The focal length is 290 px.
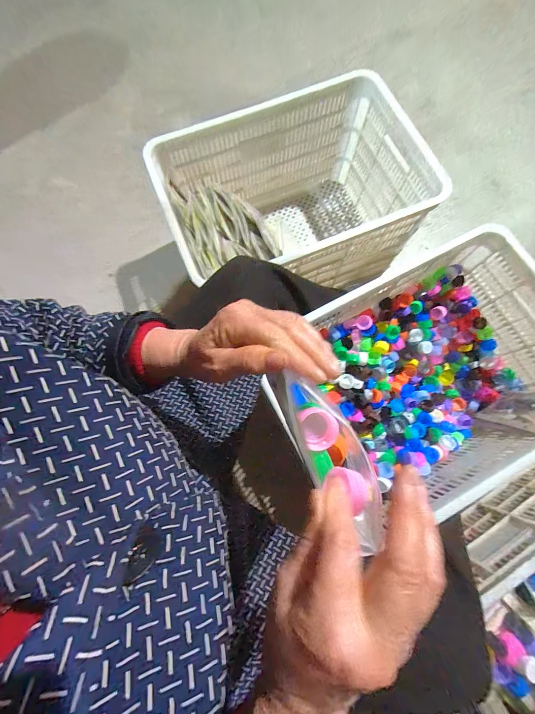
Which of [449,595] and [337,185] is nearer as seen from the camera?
[449,595]

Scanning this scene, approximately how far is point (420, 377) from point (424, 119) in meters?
1.073

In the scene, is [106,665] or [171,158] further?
[171,158]

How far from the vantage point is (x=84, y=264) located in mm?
1184

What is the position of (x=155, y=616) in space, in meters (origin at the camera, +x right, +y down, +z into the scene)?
(-0.059, 0.136, 0.151)

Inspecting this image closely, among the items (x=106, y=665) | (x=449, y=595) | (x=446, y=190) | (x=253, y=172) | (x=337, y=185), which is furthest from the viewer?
(x=337, y=185)

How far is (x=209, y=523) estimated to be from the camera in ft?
0.626

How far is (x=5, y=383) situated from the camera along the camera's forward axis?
149 mm

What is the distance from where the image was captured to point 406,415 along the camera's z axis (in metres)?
0.680

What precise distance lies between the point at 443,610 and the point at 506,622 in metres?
0.241

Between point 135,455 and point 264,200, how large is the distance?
0.960 meters

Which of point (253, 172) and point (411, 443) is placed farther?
point (253, 172)

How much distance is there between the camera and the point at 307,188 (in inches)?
37.64

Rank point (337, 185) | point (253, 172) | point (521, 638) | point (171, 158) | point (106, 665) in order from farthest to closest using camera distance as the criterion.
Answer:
point (337, 185) → point (253, 172) → point (171, 158) → point (521, 638) → point (106, 665)

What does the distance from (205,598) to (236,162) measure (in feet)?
2.982

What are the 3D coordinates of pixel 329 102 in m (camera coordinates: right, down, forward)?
(0.157, -0.647, 0.733)

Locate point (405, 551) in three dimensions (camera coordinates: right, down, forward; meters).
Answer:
(0.071, 0.100, 0.148)

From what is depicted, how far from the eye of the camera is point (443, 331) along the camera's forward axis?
0.740 metres

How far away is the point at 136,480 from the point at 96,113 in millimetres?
1361

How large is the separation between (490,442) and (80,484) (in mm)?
746

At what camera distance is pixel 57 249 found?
115.7cm

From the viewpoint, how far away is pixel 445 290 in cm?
72.6

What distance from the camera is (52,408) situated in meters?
0.157
